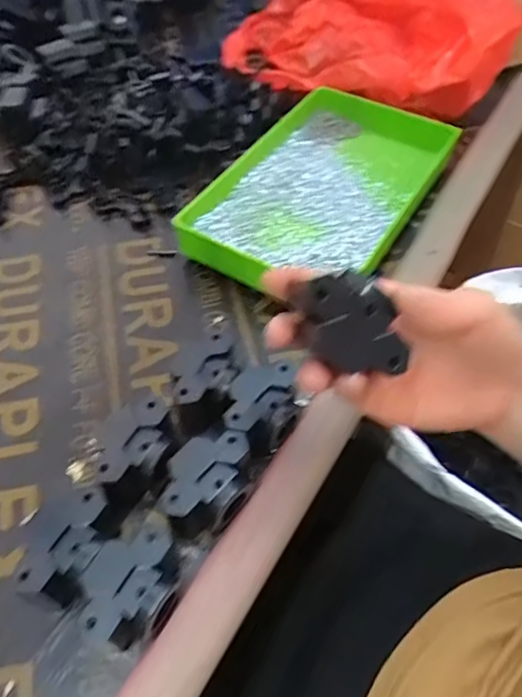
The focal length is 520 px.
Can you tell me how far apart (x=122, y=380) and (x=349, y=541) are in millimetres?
290

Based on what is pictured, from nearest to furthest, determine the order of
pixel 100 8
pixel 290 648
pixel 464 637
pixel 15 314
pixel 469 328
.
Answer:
pixel 469 328 < pixel 464 637 < pixel 15 314 < pixel 290 648 < pixel 100 8

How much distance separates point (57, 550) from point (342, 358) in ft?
0.558

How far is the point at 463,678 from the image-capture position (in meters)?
0.291

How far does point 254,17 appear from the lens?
63.1 centimetres

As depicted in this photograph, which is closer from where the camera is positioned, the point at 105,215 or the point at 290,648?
the point at 105,215

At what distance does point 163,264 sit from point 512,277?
433 millimetres

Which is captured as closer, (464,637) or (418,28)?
(464,637)

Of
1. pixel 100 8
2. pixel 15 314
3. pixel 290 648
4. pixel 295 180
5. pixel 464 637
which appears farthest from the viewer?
pixel 100 8

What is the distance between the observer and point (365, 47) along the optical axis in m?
0.499

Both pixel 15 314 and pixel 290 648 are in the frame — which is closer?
pixel 15 314

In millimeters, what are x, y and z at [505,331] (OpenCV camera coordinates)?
(121, -8, 257)

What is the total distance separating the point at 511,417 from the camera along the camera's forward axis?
284 millimetres

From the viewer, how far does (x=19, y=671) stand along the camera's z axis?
0.856ft

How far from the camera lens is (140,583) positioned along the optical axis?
0.822 feet

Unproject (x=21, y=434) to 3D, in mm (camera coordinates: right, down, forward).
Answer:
(-155, 56, 335)

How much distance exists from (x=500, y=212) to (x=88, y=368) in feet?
2.702

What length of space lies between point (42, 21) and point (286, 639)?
718mm

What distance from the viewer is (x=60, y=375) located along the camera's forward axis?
0.361 meters

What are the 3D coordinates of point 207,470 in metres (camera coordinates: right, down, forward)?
(-0.029, 0.066, 0.280)

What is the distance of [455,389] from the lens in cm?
26.4

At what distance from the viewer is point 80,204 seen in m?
0.469

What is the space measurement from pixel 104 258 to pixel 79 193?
92mm
